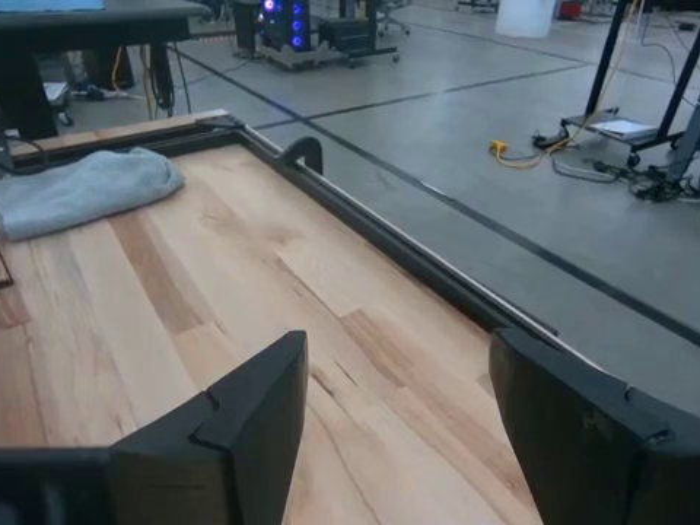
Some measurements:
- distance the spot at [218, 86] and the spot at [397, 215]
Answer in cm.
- Roughly 262.6cm.
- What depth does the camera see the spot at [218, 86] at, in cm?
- Roughly 418.0cm.
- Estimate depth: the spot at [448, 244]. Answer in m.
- Roughly 2.170m.
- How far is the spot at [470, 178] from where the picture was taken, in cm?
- Roughly 275.1cm.
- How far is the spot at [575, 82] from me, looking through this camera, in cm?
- Roughly 437.1cm.
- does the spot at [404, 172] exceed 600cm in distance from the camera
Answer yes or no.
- No.
